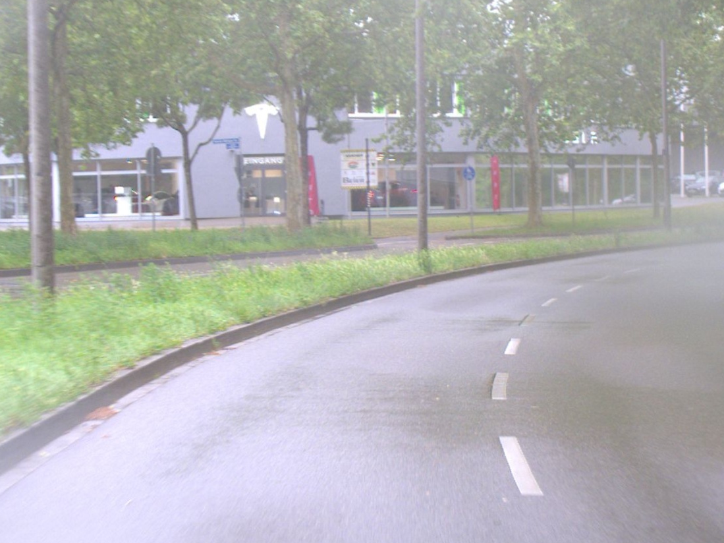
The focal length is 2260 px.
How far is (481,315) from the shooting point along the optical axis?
33.4 m

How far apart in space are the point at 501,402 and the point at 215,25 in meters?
41.0

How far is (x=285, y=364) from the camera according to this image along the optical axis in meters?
22.5

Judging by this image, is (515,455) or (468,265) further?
(468,265)

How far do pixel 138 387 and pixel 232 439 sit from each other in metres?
2.87

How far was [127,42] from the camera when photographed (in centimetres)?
5943

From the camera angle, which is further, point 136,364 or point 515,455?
point 136,364

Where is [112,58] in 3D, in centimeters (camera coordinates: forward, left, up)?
(5588, 618, 524)

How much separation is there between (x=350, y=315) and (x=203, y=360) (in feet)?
37.1

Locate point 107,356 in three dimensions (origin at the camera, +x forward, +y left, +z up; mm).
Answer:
(17609, 1995, -657)

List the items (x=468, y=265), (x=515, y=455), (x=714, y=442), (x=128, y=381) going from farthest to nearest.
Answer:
(x=468, y=265), (x=128, y=381), (x=714, y=442), (x=515, y=455)

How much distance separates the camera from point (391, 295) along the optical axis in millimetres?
38401

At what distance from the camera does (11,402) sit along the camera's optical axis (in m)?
13.8

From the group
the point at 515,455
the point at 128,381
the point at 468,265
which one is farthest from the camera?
the point at 468,265

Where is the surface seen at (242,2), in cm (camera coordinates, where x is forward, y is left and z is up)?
(6012, 320, 712)

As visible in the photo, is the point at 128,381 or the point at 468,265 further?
the point at 468,265

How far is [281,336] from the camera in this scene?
90.0ft

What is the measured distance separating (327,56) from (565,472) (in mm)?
60611

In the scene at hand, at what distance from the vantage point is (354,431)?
628 inches

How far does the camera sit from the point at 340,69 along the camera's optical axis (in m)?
70.7

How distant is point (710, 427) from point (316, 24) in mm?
49074

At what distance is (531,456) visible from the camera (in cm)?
1464

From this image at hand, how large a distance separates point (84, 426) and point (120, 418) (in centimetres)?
110
